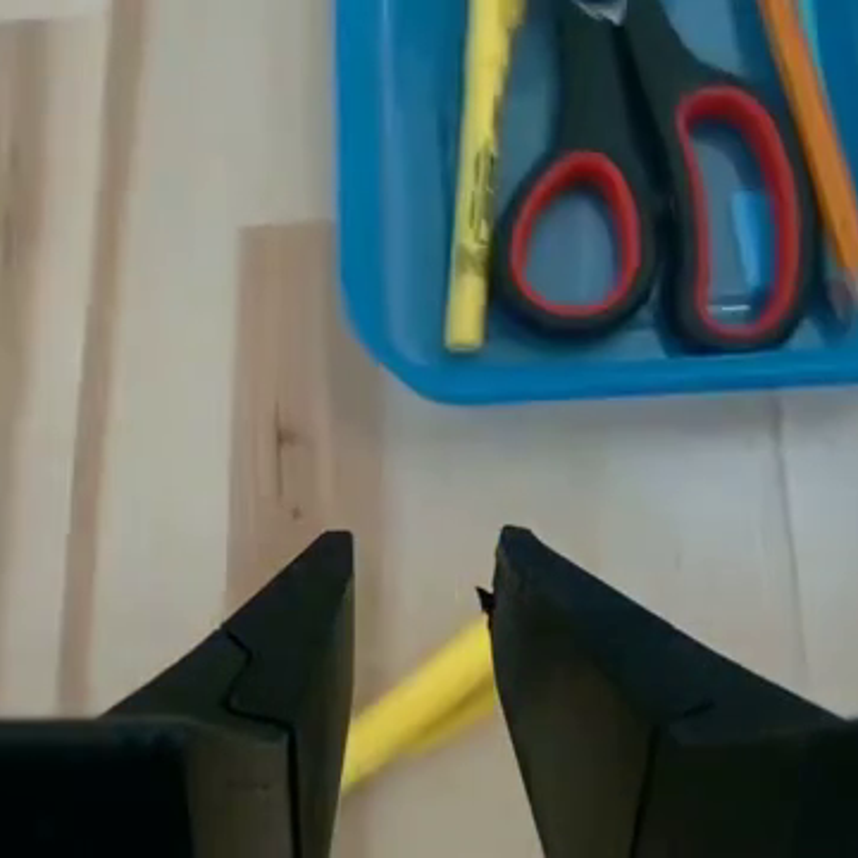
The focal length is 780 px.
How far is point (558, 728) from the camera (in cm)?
7.7
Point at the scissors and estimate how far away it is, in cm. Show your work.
Position in the image: (639, 84)
Edge pixels: (540, 160), (809, 192)
Apparent size = √((809 - 540)² + (192 - 160)²) = 271 px
Real size ≈ 6.2 cm
Distance from the camera = focal length × real size / apparent size = 780 × 6.2 / 271 = 17.8 cm
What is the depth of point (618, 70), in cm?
19.4
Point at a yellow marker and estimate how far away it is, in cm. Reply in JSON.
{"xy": [487, 75], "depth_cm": 19.5}
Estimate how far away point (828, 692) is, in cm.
16.6
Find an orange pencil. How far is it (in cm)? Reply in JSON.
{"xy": [787, 44], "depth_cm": 18.6}
